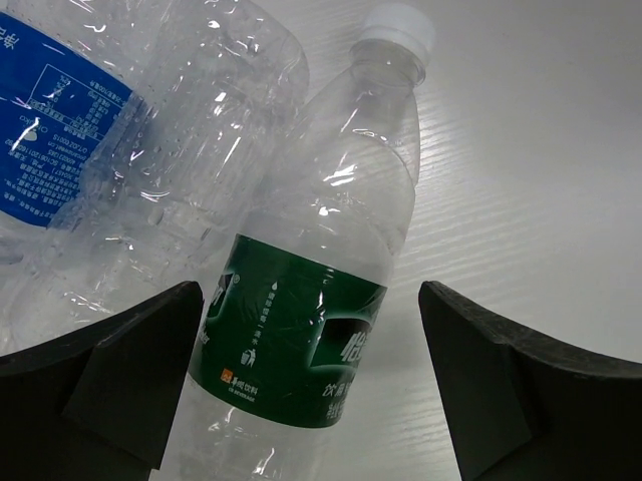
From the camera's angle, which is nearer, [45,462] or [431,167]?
[45,462]

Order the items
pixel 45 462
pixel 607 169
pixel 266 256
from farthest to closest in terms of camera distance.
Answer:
pixel 607 169
pixel 266 256
pixel 45 462

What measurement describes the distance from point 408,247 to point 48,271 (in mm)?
160

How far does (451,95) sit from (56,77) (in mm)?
172

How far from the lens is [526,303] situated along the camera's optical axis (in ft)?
0.605

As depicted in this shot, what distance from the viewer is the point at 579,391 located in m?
0.056

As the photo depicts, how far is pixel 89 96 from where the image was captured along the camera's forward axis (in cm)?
15.3

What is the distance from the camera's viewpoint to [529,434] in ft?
0.231

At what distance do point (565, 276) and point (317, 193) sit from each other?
12.7 centimetres

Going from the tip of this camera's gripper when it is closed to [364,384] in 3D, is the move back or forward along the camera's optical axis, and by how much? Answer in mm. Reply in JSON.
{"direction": "forward", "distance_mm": 36}

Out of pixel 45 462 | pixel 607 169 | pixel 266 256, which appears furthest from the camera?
pixel 607 169

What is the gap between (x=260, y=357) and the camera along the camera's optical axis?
0.130 metres

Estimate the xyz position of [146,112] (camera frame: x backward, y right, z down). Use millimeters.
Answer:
(-177, -80, -61)

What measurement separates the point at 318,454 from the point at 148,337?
115 mm

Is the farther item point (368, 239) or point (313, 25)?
point (313, 25)

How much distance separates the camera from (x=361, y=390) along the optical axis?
18.5cm

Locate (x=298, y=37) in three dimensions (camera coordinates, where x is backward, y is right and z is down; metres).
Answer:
(-0.202, -0.013, -0.108)

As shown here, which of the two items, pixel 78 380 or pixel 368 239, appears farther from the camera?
pixel 368 239

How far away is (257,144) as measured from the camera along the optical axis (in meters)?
0.194

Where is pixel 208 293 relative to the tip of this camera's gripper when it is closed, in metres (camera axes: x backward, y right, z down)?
(-0.037, -0.049, 0.006)

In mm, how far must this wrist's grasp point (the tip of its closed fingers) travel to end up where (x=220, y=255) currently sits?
57

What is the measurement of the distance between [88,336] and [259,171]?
0.117 m

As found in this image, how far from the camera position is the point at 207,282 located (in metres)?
0.185

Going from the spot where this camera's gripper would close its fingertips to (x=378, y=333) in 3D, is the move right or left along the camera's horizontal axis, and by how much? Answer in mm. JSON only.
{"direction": "right", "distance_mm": 32}

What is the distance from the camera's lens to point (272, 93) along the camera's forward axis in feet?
0.651

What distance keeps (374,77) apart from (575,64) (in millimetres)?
110

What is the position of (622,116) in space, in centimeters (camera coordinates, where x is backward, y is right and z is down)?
(-18.9, 14.6, -6.3)
